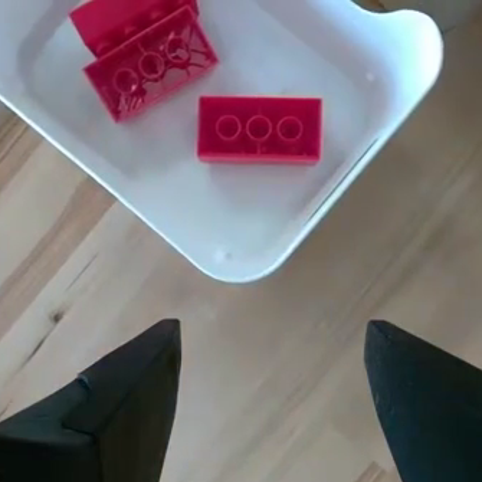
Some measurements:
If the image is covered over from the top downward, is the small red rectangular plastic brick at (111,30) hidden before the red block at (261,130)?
Yes.

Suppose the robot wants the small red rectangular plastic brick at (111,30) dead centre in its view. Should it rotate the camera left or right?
Left.

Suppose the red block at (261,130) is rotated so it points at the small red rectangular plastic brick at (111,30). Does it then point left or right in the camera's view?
Left.

